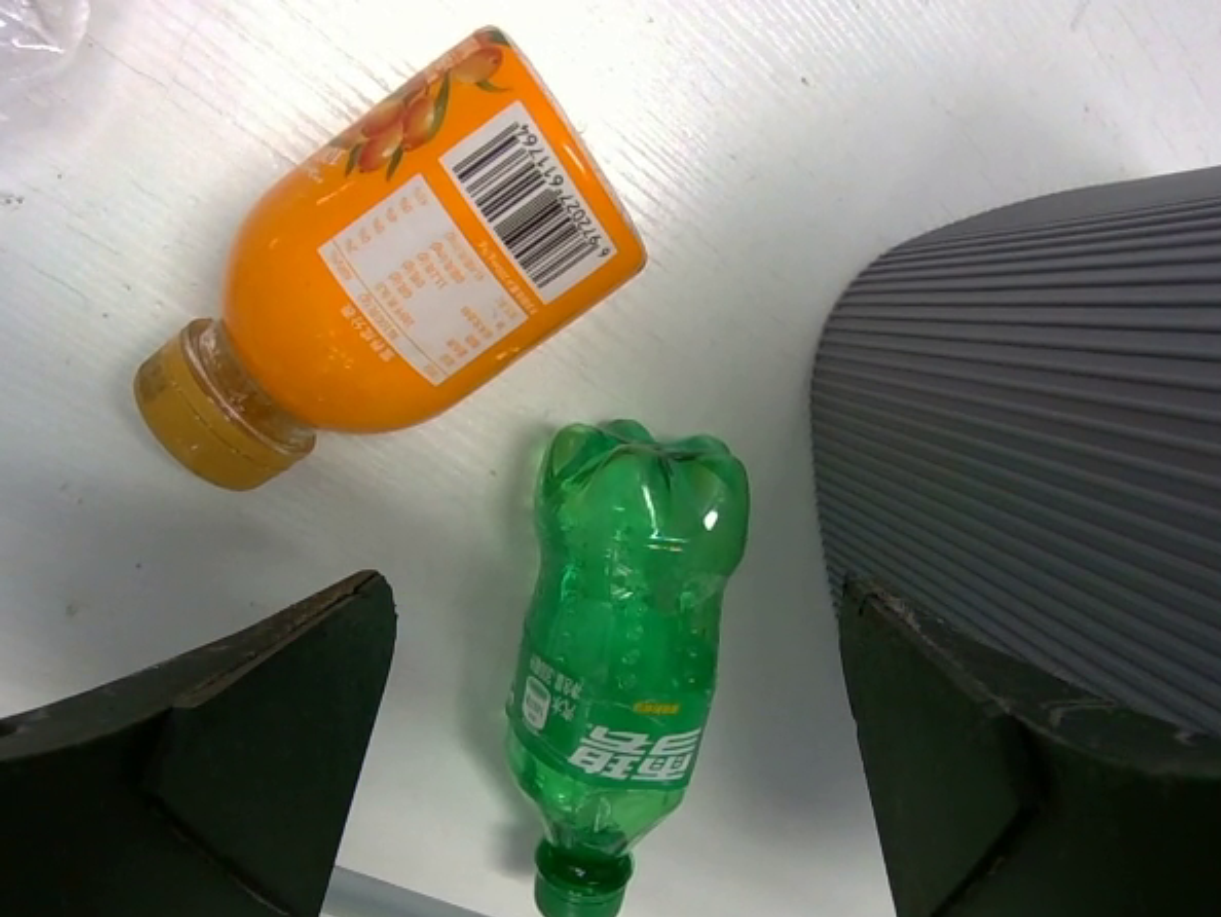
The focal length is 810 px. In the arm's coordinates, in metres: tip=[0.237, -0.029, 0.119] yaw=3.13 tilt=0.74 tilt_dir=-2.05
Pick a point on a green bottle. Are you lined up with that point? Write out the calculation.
Green bottle: pixel (642, 519)
Where the gripper would land if lowered straight down: (489, 477)
Offset right in the picture ≈ 0.029 m
Offset up in the picture ≈ -0.004 m
Picture right, in the arm's axes = (cos(yaw), sin(yaw)) = (cos(3.13), sin(3.13)) = (-1.000, 0.012)
Picture up, in the arm's axes = (-sin(yaw), cos(yaw)) = (-0.012, -1.000)
Move = offset right × picture right + offset up × picture up = 0.029 × (-1.000, 0.012) + (-0.004) × (-0.012, -1.000) = (-0.029, 0.004) m
Goal = tip + move = (0.237, -0.029) + (-0.029, 0.004) = (0.208, -0.025) m
Length of the move = √((-0.029)² + 0.004²) = 0.029 m
Lined up (within 0.02 m)? 0.029 ≥ 0.02, so no
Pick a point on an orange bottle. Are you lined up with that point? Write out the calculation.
Orange bottle: pixel (455, 227)
Where the gripper would land if lowered straight down: (489, 477)
Offset right in the picture ≈ -0.019 m
Offset up in the picture ≈ 0.067 m
Picture right, in the arm's axes = (cos(yaw), sin(yaw)) = (cos(3.13), sin(3.13)) = (-1.000, 0.012)
Picture up, in the arm's axes = (-sin(yaw), cos(yaw)) = (-0.012, -1.000)
Move = offset right × picture right + offset up × picture up = -0.019 × (-1.000, 0.012) + 0.067 × (-0.012, -1.000) = (0.018, -0.067) m
Goal = tip + move = (0.237, -0.029) + (0.018, -0.067) = (0.255, -0.096) m
Length of the move = √(0.018² + (-0.067)²) = 0.069 m
Lined up (within 0.02 m)? 0.069 ≥ 0.02, so no
